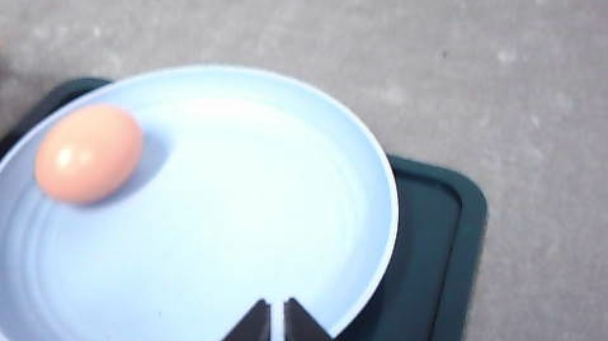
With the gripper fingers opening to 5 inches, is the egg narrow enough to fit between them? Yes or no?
Yes
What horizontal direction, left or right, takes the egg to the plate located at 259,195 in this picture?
Right
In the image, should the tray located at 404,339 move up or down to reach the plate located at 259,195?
Up
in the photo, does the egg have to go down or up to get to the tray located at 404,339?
Down
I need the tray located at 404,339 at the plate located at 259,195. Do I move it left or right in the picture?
Left
